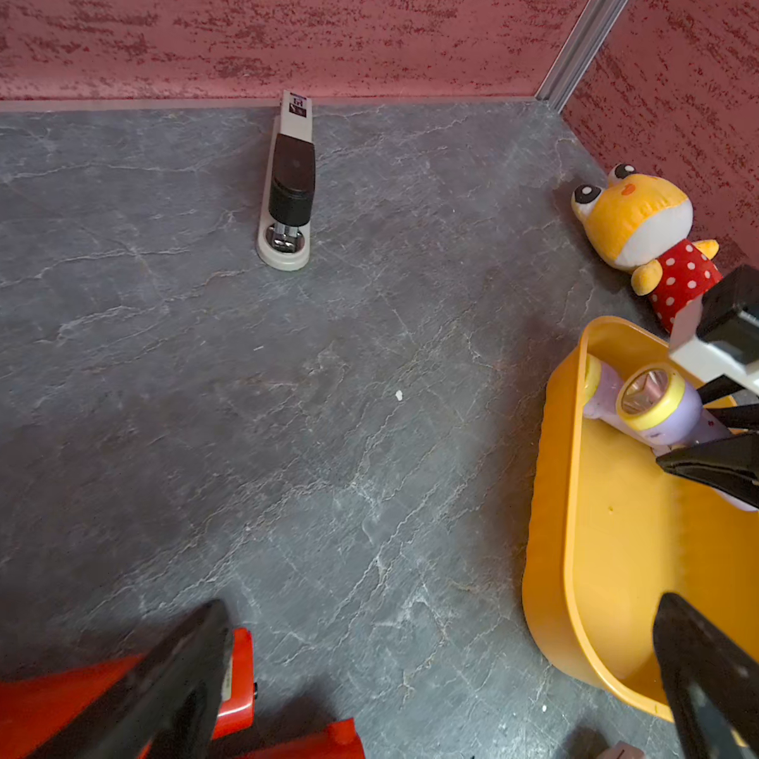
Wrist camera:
Query: Work out how far left or right the orange-yellow plastic tray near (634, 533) is from the claw. I need it in millimetres.
Result: 150 to the right
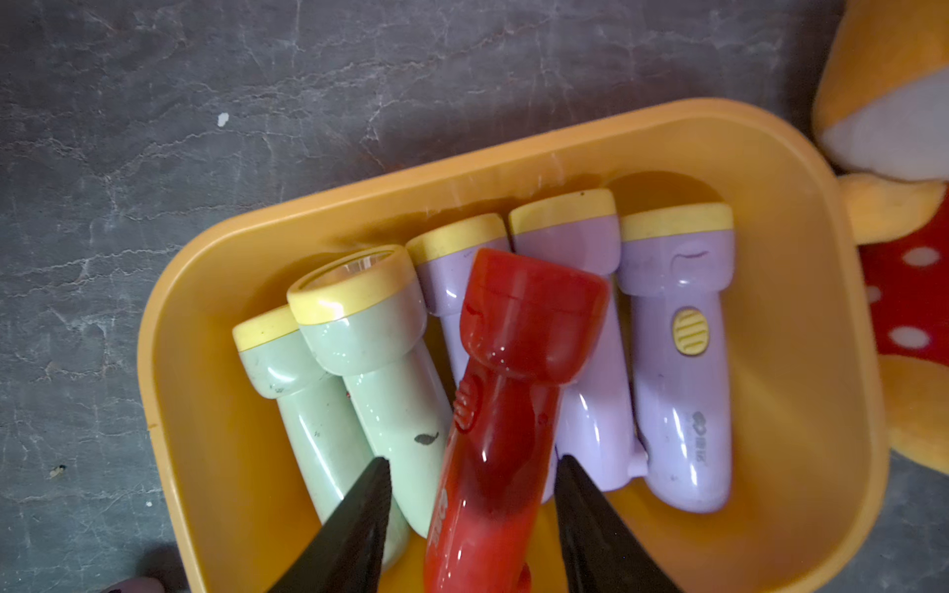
Query: Work out how far left or right the red flashlight is from the claw. I need it in millimetres.
Result: 18 to the right
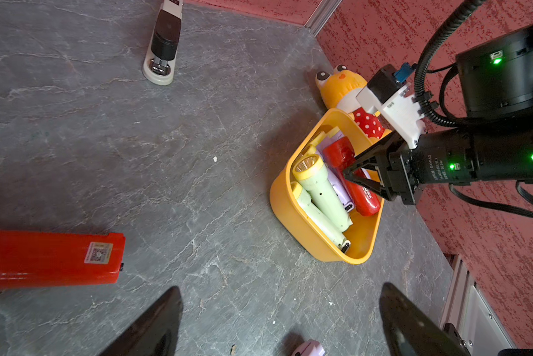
Query: Work out how far left or right the orange-yellow plastic tray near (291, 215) is from the claw. I need it in millimetres.
Result: 13 to the right
